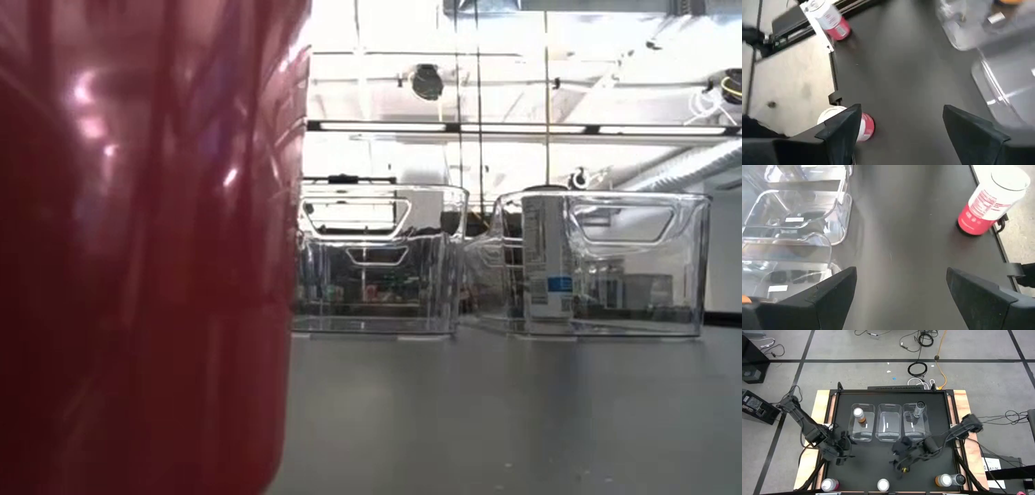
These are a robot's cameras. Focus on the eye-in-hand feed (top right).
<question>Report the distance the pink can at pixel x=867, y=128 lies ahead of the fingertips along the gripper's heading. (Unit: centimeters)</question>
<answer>16 cm from the fingertips.</answer>
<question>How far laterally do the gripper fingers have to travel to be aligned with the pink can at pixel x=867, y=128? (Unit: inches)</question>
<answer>It comes to 2 in left.</answer>
